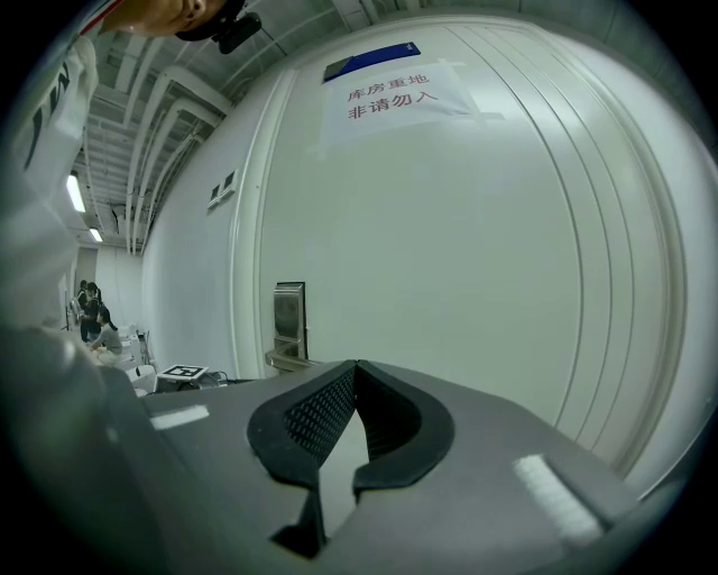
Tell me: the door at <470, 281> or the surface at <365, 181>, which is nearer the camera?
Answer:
the door at <470, 281>
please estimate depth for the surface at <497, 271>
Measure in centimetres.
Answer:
roughly 17.4 centimetres
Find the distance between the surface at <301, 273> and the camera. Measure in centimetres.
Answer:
roughly 29.1 centimetres
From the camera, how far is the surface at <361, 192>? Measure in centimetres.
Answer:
roughly 24.9 centimetres
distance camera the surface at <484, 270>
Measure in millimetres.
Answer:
roughly 181 millimetres
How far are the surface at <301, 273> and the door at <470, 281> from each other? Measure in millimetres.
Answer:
roughly 262 millimetres
